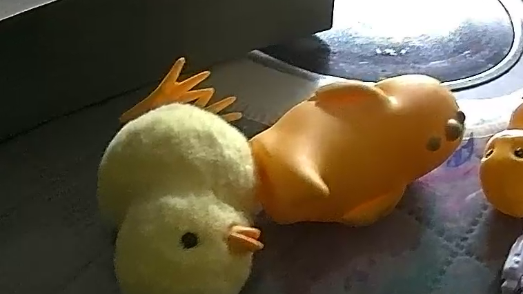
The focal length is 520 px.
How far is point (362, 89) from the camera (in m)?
0.198
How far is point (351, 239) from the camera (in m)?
0.212
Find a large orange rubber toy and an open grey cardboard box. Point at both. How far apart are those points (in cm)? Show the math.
Large orange rubber toy: at (357, 159), depth ≈ 19.5 cm
Open grey cardboard box: at (102, 56), depth ≈ 23.6 cm
Offset in the image plane ≈ 13.5 cm
Depth offset = 23.6 - 19.5 = 4.1 cm
Total distance = √(offset in the image plane² + depth offset²) = √(13.5² + 4.1²) = 14.1 cm
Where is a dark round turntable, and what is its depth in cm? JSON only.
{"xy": [419, 28], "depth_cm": 32.3}
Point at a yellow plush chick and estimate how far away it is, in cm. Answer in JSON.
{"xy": [178, 214], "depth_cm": 16.2}
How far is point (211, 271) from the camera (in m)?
0.164
